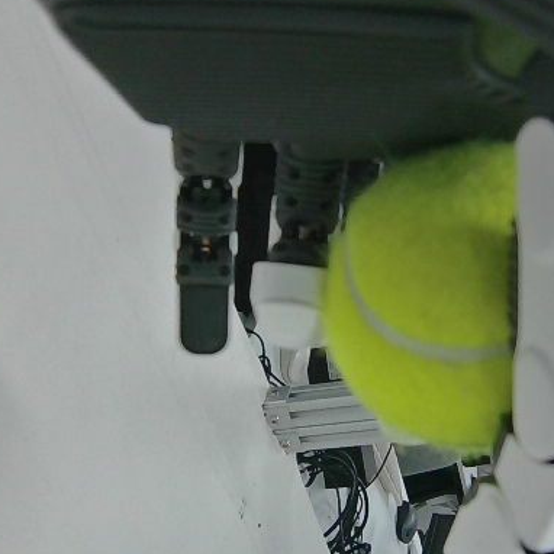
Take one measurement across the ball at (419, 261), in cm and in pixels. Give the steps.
Physical size ≈ 4.7 cm
Endpoints: (419, 157), (419, 437)
Size in pixels = 437 - 157 = 280 px
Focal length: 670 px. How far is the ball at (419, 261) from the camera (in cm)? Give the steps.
Distance from the camera = focal length · physical size / size in pixels = 670 · 4.7 / 280 = 11.2 cm
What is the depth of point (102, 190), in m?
0.453
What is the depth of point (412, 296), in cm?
10.6
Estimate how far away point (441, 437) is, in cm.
11.5
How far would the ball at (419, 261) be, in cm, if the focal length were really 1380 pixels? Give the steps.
Distance from the camera = focal length · physical size / size in pixels = 1380 · 4.7 / 280 = 23.2 cm
